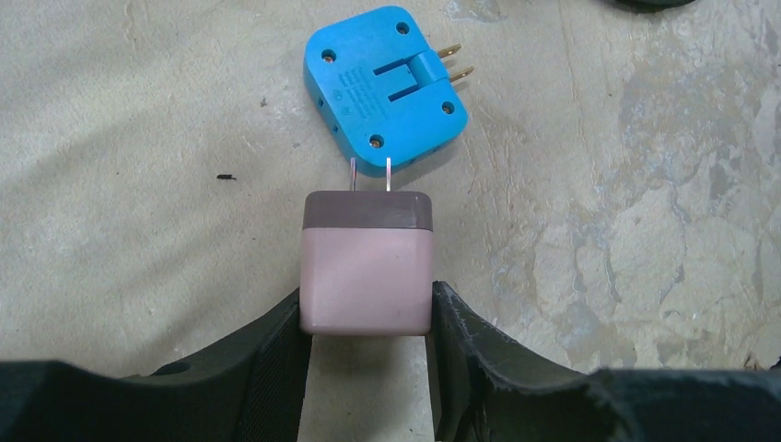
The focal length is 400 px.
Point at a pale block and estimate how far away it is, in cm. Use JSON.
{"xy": [367, 276], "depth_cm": 11.7}
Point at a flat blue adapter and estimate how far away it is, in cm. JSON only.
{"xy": [385, 87], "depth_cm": 16.3}
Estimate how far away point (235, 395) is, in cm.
7.4
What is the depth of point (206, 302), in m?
0.148
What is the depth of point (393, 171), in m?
0.169
